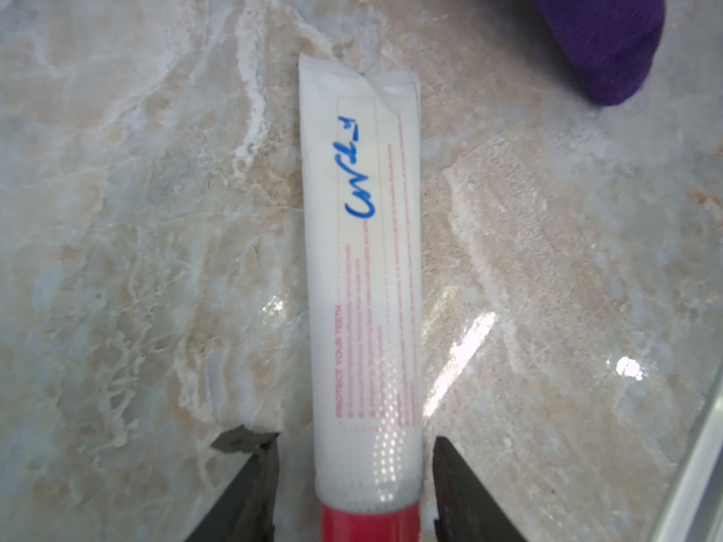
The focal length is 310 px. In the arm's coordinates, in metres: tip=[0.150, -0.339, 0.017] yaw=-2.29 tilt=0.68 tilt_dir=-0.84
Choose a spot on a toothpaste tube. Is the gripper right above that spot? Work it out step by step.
Toothpaste tube: pixel (364, 282)
Going straight down, the gripper lands at: (359, 444)
Error right in the image ~ 0.002 m
Error up in the image ~ 0.047 m
Image right, in the arm's axes = (cos(yaw), sin(yaw)) = (cos(-2.29), sin(-2.29)) = (-0.659, -0.752)
Image up, in the arm's axes = (-sin(yaw), cos(yaw)) = (0.752, -0.659)
Move = error right * image right + error up * image up = 0.002 * (-0.659, -0.752) + 0.047 * (0.752, -0.659) = (0.034, -0.032) m
Target = tip + move = (0.150, -0.339) + (0.034, -0.032) = (0.184, -0.371) m
Length of the move = sqrt(0.034**2 + (-0.032)**2) = 0.047 m
Lined up (within 0.02 m)? 0.047 >= 0.02, so no
